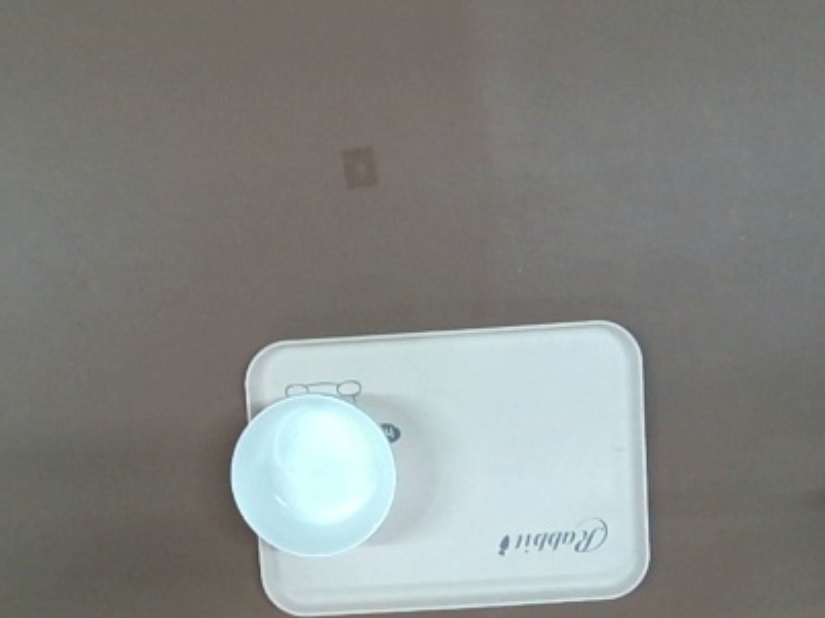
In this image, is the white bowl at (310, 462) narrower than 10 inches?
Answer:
yes
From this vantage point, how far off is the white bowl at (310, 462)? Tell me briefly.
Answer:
24.2 inches or so.
